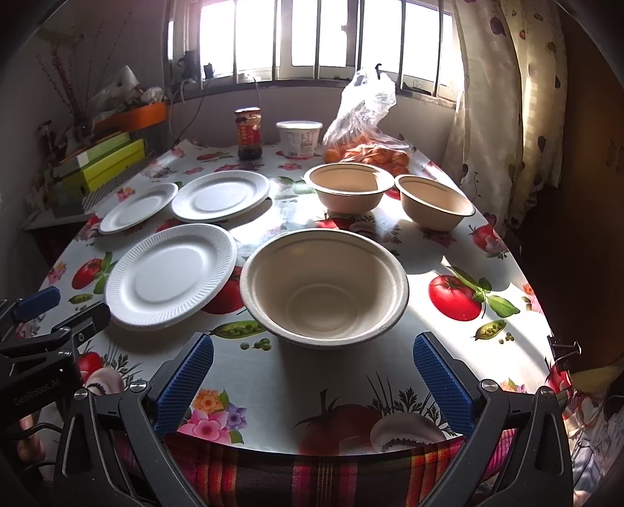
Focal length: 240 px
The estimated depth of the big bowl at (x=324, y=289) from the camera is 235 mm.
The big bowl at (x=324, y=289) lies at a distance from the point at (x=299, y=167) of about 374 mm.
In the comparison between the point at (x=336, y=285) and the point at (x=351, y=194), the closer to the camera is the point at (x=336, y=285).
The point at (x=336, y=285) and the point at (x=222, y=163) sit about 493 mm from each other.
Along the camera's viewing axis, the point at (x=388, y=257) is 205 mm out.
